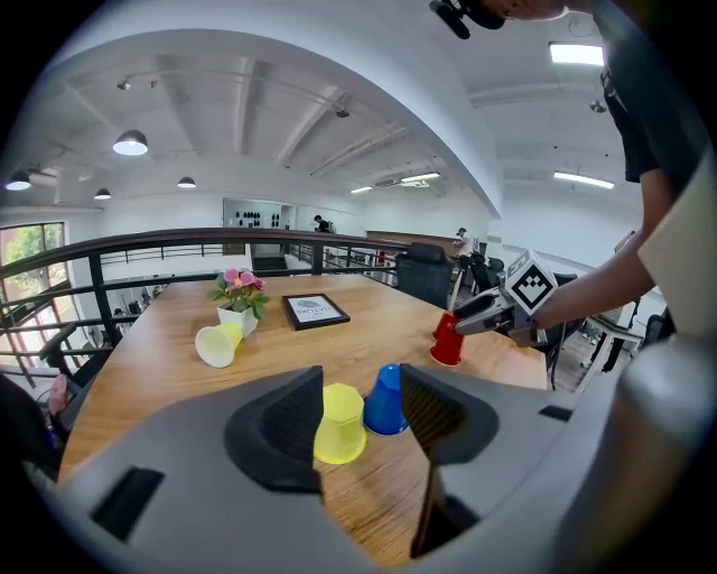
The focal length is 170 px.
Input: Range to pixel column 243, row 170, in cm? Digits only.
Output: 387.3
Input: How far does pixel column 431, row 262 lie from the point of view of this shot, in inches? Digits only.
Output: 52.5
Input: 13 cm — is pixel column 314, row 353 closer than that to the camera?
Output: Nope.
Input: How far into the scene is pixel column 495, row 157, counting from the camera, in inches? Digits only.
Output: 90.7
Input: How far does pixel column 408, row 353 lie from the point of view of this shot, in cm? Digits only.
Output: 35.4
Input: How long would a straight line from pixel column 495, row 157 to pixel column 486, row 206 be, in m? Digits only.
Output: 1.049
